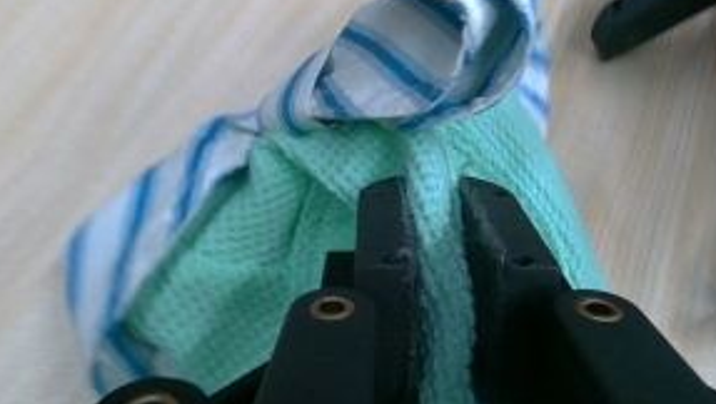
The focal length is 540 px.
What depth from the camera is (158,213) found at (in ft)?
0.402

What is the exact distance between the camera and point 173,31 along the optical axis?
16.7 centimetres

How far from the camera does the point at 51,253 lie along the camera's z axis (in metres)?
0.135

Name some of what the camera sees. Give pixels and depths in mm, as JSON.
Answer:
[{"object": "striped cloth", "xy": [442, 28], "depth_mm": 98}]

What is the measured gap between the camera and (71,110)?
15.1cm

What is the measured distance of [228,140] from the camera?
13.5 centimetres

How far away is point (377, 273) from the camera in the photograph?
76mm

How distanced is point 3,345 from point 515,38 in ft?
0.420

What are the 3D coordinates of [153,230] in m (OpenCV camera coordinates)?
(-0.044, 0.006, 0.119)

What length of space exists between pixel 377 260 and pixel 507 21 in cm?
5.2

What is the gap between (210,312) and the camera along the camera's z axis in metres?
0.115

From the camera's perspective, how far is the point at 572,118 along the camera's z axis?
0.173m

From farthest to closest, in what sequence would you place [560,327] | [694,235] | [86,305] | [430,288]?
[694,235] > [86,305] > [430,288] > [560,327]

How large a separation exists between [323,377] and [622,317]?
1.52 inches

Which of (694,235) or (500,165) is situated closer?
(500,165)

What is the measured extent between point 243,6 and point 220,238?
88 millimetres

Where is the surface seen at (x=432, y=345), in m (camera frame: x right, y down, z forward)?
(0.012, 0.022, 0.085)
